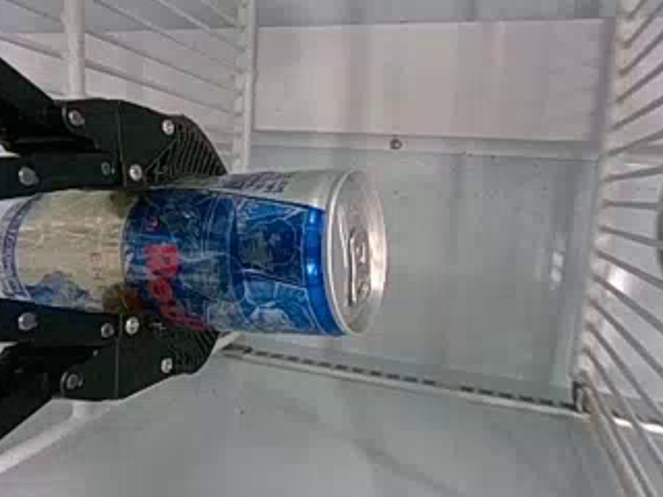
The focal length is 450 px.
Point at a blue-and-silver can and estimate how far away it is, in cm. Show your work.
Position in the image: (241, 253)
Edges: (191, 183), (191, 326)
Apparent span = 326 - 183 = 143 px
True span ~ 4.5 cm
Depth = focal length * true span / apparent span = 450 * 4.5 / 143 = 14.2 cm
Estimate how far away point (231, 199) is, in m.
0.136
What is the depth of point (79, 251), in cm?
14.1
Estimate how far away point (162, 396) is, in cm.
30.1
